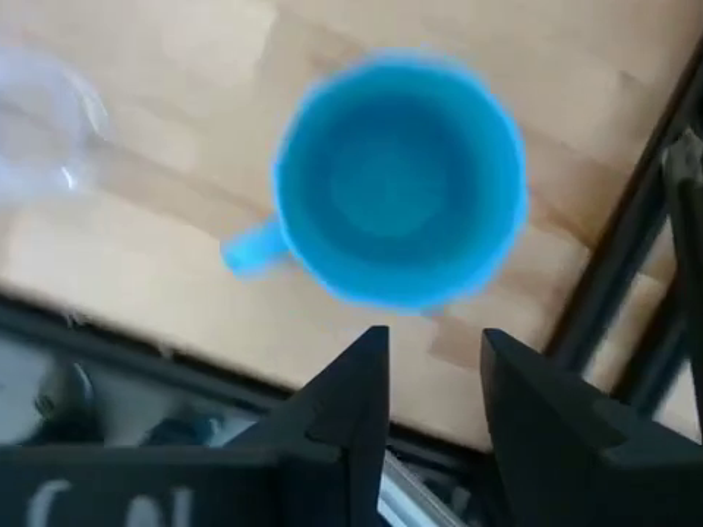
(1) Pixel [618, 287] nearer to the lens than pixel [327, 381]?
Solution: No
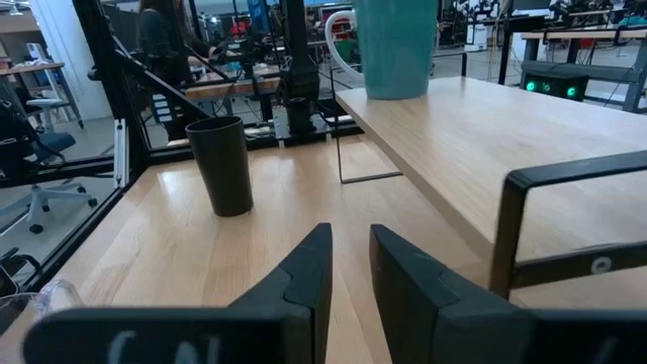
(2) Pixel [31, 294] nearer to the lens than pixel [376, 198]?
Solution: Yes
